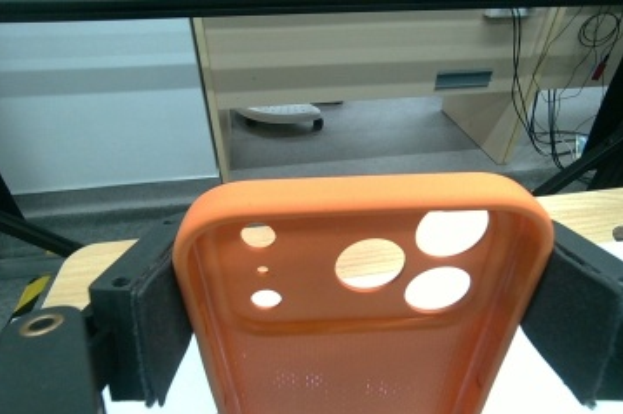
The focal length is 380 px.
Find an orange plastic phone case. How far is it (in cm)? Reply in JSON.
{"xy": [328, 343], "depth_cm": 9.5}
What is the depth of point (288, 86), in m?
1.296
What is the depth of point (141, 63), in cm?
113.1
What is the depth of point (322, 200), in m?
0.069
